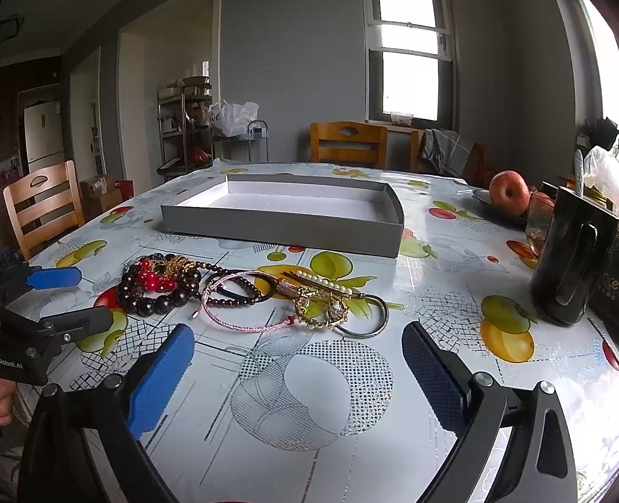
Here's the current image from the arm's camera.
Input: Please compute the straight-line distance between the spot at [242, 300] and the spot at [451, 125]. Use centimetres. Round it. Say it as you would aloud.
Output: one hundred sixty centimetres
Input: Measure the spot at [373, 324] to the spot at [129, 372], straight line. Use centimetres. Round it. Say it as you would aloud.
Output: sixteen centimetres
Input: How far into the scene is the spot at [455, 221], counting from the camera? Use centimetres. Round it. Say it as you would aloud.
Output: thirty-eight centimetres
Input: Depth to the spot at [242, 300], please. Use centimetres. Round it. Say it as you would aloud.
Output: nineteen centimetres
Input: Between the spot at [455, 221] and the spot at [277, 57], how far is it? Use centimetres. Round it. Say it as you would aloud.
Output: one hundred forty-six centimetres
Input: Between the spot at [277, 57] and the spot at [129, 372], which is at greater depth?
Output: the spot at [277, 57]
